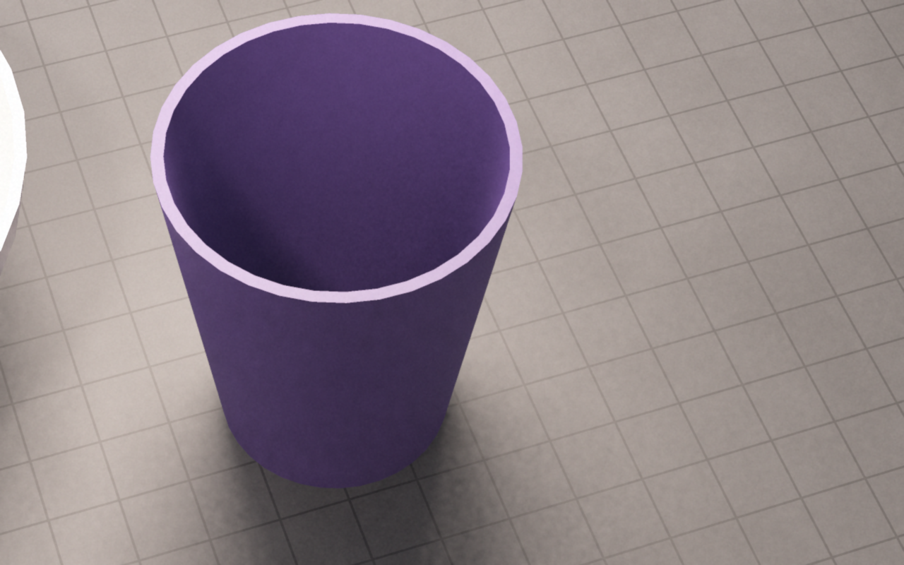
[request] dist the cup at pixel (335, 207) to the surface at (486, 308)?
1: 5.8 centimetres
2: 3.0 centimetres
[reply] 1
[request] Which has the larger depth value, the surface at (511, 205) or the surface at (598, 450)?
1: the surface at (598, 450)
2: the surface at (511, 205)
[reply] 1
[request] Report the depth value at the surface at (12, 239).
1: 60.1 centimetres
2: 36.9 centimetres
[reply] 1
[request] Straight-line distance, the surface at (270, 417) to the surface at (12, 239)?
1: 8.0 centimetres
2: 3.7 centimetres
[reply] 1
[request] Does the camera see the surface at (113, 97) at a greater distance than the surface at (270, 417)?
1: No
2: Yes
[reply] 2
